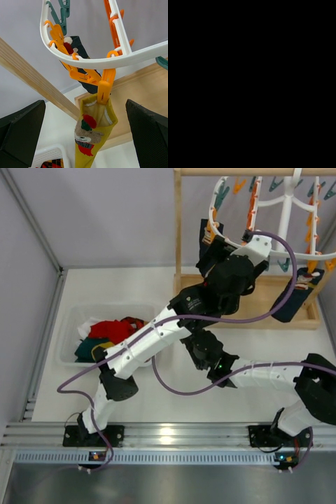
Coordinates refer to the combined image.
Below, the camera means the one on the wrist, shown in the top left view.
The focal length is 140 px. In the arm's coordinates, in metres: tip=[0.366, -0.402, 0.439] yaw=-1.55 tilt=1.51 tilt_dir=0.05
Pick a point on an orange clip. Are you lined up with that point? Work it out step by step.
Orange clip: at (103, 89)
Going straight down, the gripper lands at: (132, 159)
Error right in the image ~ 0.018 m (measured in the arm's xy plane; from this camera angle, the point appears left of the landing spot)
Error up in the image ~ 0.027 m
Image right, in the arm's axes = (cos(yaw), sin(yaw)) = (cos(-1.55), sin(-1.55)) = (0.021, -1.000)
Image up, in the arm's axes = (-sin(yaw), cos(yaw)) = (1.000, 0.021)
Move = error right * image right + error up * image up = 0.018 * (0.021, -1.000) + 0.027 * (1.000, 0.021) = (0.027, -0.017) m
New position = tip + move = (0.366, -0.402) + (0.027, -0.017) = (0.393, -0.419) m
Length of the move = sqrt(0.027**2 + (-0.017)**2) = 0.032 m
Lined up (within 0.02 m)? 0.032 >= 0.02, so no
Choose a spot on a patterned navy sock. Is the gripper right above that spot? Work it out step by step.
Patterned navy sock: at (79, 46)
Going straight down, the gripper lands at: (132, 159)
Error right in the image ~ -0.028 m
Error up in the image ~ 0.157 m
Image right, in the arm's axes = (cos(yaw), sin(yaw)) = (cos(-1.55), sin(-1.55)) = (0.021, -1.000)
Image up, in the arm's axes = (-sin(yaw), cos(yaw)) = (1.000, 0.021)
Move = error right * image right + error up * image up = -0.028 * (0.021, -1.000) + 0.157 * (1.000, 0.021) = (0.156, 0.031) m
New position = tip + move = (0.366, -0.402) + (0.156, 0.031) = (0.522, -0.371) m
Length of the move = sqrt(0.156**2 + 0.031**2) = 0.159 m
Lined up (within 0.02 m)? 0.159 >= 0.02, so no
